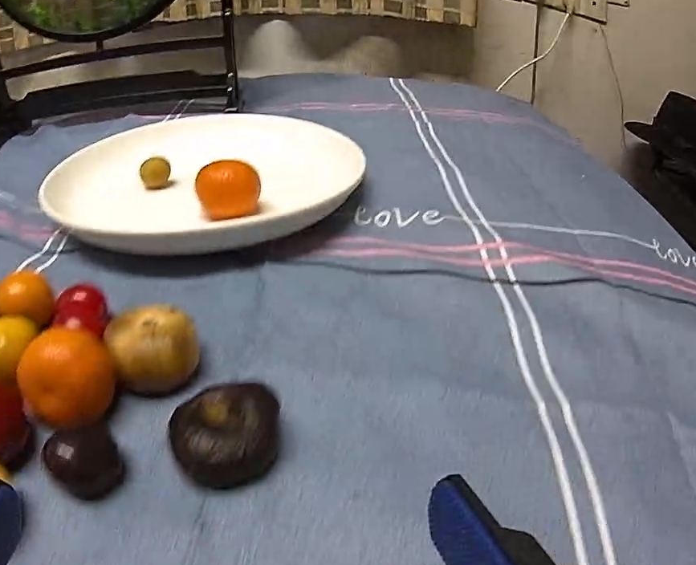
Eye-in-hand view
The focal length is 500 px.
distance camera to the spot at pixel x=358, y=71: 1185 millimetres
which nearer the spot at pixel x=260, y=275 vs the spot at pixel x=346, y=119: The spot at pixel x=260, y=275
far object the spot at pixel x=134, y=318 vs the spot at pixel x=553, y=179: The spot at pixel x=553, y=179
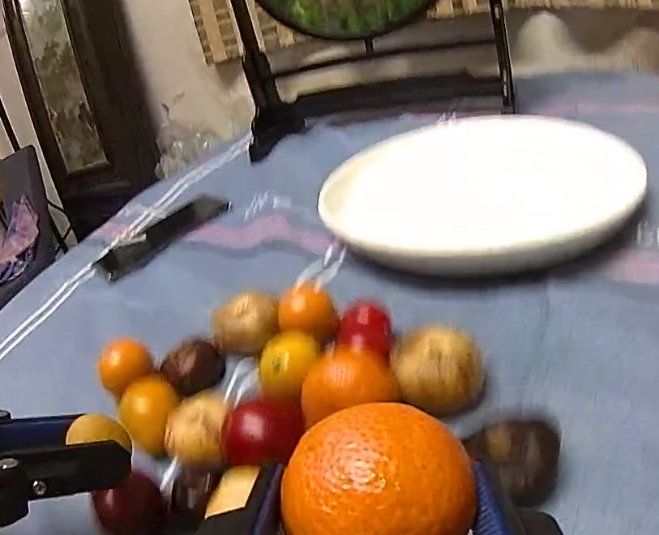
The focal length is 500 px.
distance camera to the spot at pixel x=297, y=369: 236 millimetres
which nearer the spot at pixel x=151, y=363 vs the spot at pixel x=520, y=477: The spot at pixel x=520, y=477
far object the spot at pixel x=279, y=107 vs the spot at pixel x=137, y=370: The spot at pixel x=279, y=107
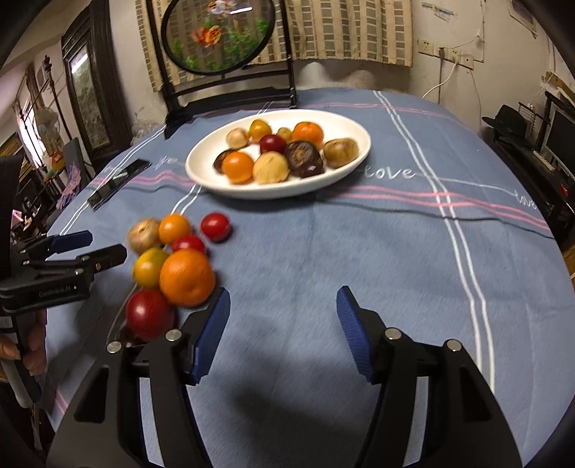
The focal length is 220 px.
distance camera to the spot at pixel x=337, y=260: 177 millimetres
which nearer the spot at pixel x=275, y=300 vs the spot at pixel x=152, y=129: The spot at pixel x=275, y=300
